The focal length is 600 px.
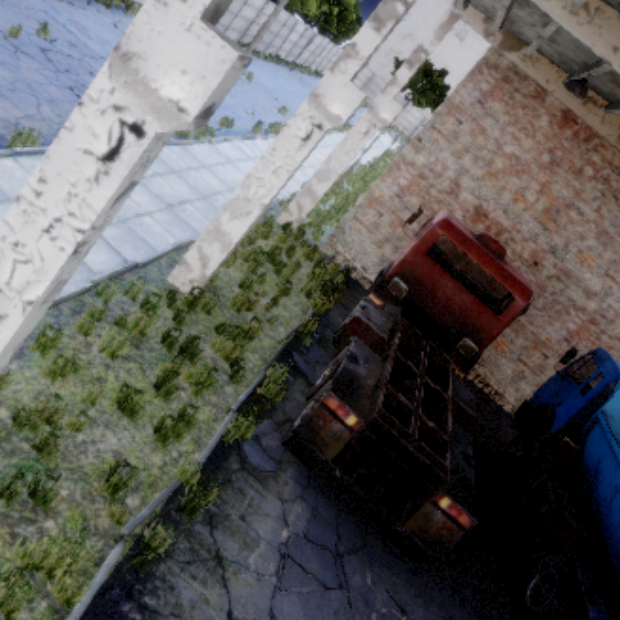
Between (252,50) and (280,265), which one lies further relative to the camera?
(252,50)

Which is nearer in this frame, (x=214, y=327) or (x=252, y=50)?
(x=214, y=327)

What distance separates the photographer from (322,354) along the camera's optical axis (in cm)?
1325

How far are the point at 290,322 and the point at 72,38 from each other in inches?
467

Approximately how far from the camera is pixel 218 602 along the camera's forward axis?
7124mm

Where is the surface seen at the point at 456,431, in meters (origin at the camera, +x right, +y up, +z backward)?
(2.60, -2.06, -10.99)

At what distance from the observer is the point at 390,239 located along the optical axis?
17902mm

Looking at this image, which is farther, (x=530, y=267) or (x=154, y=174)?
(x=530, y=267)

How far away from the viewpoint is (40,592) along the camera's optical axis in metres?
5.94

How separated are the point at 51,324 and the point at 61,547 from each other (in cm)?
345

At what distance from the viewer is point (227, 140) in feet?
67.8

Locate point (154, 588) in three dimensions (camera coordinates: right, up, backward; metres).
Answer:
(-1.58, -2.78, -6.72)

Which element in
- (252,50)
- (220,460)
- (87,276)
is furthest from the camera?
(252,50)

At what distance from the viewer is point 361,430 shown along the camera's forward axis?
8986 millimetres

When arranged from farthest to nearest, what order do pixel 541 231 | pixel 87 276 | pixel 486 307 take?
1. pixel 541 231
2. pixel 486 307
3. pixel 87 276

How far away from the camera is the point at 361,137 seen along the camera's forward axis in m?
16.4

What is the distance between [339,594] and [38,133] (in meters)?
9.52

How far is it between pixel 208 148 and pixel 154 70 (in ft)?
49.8

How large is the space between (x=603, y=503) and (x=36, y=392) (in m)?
9.49

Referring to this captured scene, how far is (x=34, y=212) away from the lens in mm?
4643

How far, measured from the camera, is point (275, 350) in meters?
12.0

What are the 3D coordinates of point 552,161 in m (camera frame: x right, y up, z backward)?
(6.76, 4.18, -16.17)

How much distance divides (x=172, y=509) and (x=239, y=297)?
5333mm
